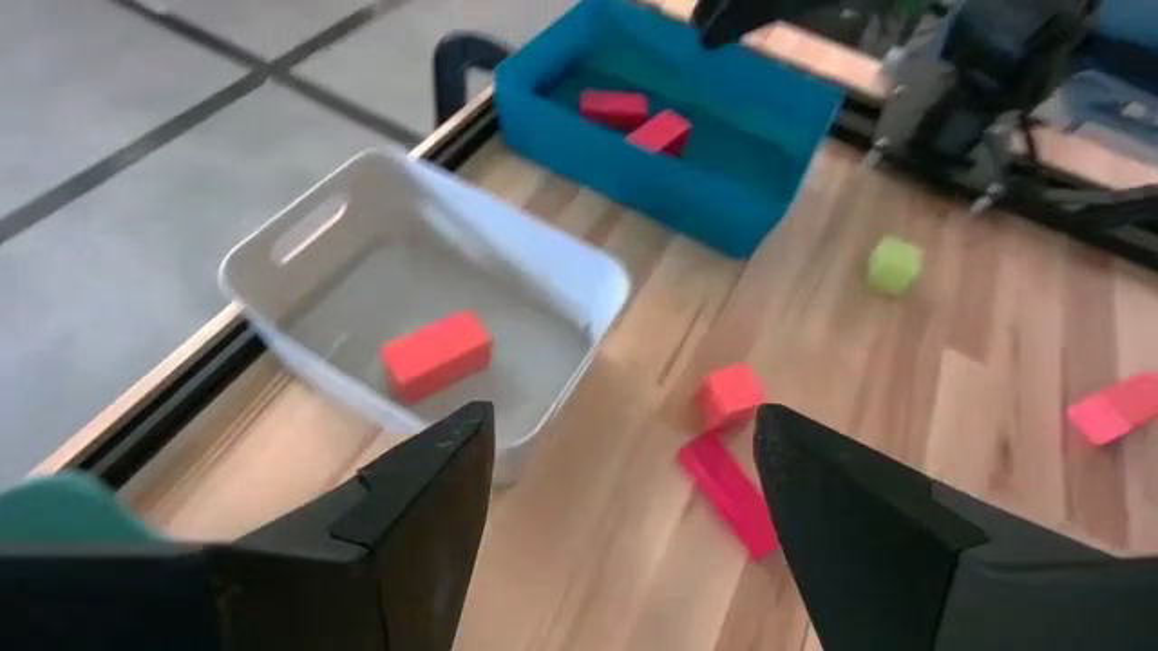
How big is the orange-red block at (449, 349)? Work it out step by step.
True size ≈ 6.3 cm
Edges: (387, 378), (486, 333)
Apparent size = sqrt((486 - 387)^2 + (378 - 333)^2) = 109 px
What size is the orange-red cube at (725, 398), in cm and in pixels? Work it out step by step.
True size ≈ 4.0 cm
Edges: (699, 407), (761, 387)
Apparent size = sqrt((761 - 699)^2 + (407 - 387)^2) = 65 px
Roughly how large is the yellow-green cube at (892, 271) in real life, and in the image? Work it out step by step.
True size ≈ 4.0 cm
Edges: (886, 291), (902, 241)
Apparent size = sqrt((902 - 886)^2 + (291 - 241)^2) = 52 px
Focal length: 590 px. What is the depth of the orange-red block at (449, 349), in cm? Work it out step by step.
Depth = focal length * true size / apparent size = 590 * 6.3 / 109 = 34.1 cm
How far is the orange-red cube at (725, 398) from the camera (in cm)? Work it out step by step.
Depth = focal length * true size / apparent size = 590 * 4.0 / 65 = 36.3 cm
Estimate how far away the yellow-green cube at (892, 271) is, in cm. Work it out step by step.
Depth = focal length * true size / apparent size = 590 * 4.0 / 52 = 45.4 cm
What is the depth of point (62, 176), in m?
1.520
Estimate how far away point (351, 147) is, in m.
1.720
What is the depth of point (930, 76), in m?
0.614
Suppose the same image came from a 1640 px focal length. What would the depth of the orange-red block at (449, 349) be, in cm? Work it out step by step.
Depth = focal length * true size / apparent size = 1640 * 6.3 / 109 = 94.8 cm
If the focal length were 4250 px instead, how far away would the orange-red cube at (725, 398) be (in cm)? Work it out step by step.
Depth = focal length * true size / apparent size = 4250 * 4.0 / 65 = 261.5 cm
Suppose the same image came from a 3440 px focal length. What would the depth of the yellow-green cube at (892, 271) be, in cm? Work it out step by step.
Depth = focal length * true size / apparent size = 3440 * 4.0 / 52 = 264.6 cm
